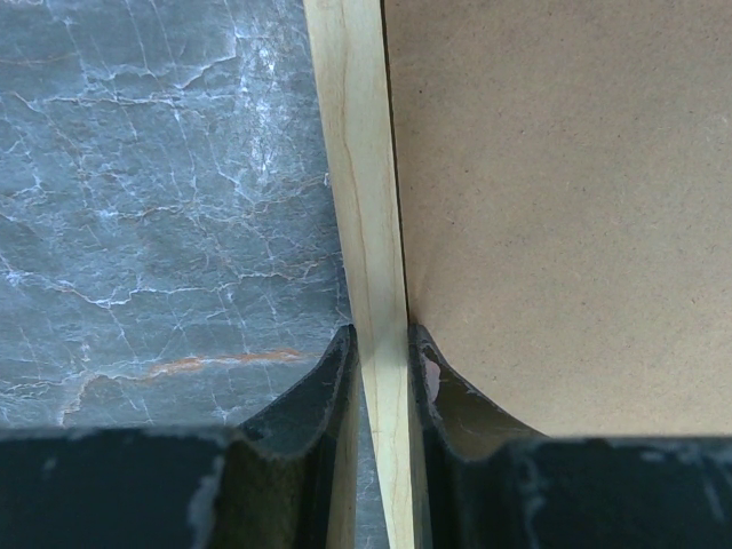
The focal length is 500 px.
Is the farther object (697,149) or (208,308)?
(208,308)

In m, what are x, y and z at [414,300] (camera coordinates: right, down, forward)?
(0.015, 0.008, 0.152)

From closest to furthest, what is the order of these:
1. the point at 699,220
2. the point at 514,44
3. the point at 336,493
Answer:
1. the point at 336,493
2. the point at 514,44
3. the point at 699,220

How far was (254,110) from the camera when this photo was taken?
123mm

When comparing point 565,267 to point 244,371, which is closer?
point 565,267

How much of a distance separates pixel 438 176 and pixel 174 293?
0.285 feet

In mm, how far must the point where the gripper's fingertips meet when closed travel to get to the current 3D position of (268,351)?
42

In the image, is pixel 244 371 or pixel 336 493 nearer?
pixel 336 493

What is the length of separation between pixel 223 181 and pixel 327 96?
37 millimetres

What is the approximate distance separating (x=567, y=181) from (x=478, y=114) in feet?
0.10

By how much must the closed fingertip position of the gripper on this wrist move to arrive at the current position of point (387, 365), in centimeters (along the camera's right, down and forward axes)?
(0.1, 1.0, 0.9)

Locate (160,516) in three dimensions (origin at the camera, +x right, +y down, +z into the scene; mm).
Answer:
(-13, 15, 31)

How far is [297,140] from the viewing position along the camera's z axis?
127 millimetres

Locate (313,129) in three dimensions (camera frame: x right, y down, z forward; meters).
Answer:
(-0.013, -0.036, 0.125)

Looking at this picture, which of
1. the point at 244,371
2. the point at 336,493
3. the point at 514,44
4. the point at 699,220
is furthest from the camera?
the point at 244,371

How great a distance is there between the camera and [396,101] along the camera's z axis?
12.0 centimetres

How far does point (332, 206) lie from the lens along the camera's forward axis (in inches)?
5.37

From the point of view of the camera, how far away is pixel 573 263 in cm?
14.4

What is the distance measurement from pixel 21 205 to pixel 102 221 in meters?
0.02

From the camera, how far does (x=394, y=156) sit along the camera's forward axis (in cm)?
12.6

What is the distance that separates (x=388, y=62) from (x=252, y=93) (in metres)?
0.03

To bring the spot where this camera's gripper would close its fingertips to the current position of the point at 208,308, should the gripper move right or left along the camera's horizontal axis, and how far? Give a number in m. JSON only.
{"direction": "left", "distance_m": 0.055}

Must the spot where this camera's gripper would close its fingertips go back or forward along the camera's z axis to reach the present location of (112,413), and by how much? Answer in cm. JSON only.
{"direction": "forward", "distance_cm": 3.4}

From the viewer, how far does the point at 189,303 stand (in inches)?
6.12

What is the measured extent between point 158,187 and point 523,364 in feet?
0.41

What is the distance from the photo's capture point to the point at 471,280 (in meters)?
0.15

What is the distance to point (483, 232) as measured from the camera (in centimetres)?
14.0
